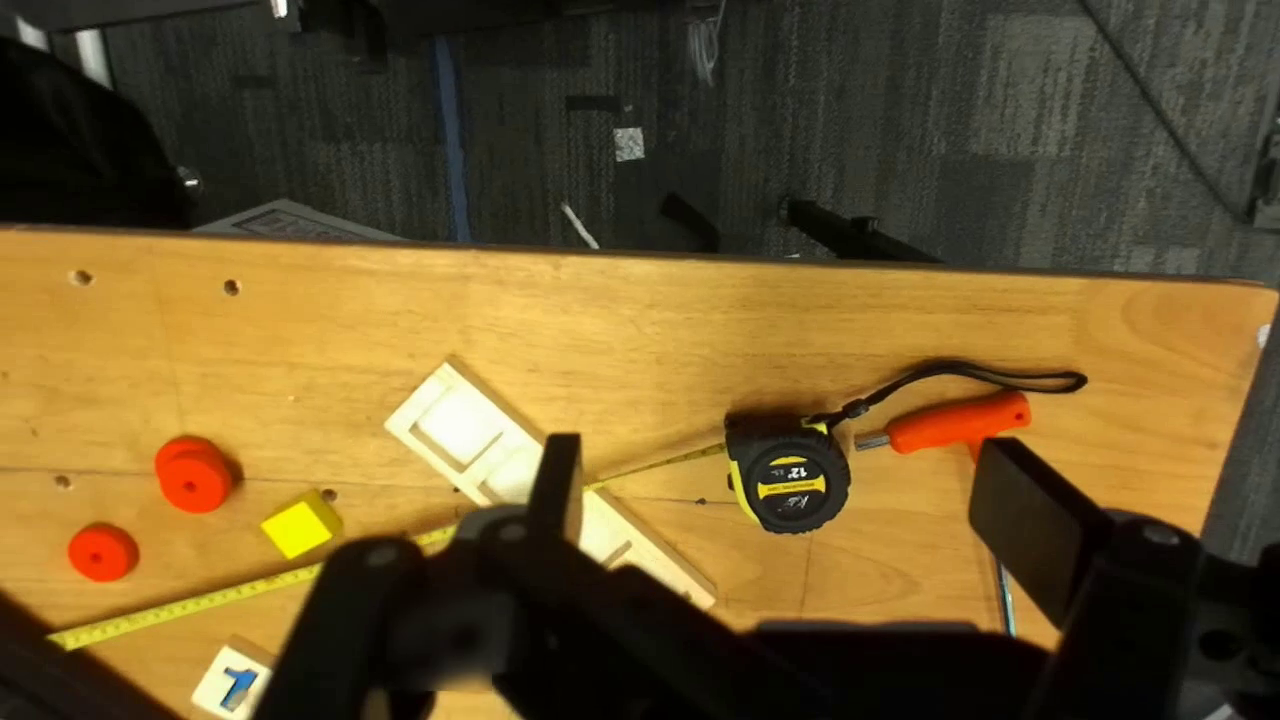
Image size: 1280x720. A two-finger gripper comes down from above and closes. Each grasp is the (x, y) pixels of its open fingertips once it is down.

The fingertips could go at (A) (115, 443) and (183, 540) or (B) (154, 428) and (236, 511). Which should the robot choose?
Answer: B

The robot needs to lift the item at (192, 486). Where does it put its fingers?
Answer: [[158, 424], [245, 507]]

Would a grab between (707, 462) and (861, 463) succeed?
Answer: Yes

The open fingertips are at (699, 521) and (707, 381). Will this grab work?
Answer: No

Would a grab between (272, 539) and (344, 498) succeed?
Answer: Yes

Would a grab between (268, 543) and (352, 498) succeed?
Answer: Yes

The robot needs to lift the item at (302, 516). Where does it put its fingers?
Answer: [[284, 473], [331, 557]]

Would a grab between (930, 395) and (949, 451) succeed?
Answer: Yes

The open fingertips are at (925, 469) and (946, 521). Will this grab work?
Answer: No

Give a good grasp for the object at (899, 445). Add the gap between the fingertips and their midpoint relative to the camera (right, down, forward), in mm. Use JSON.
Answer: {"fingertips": [[940, 390], [961, 446]], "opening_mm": 40, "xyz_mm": [174, 31, 416]}

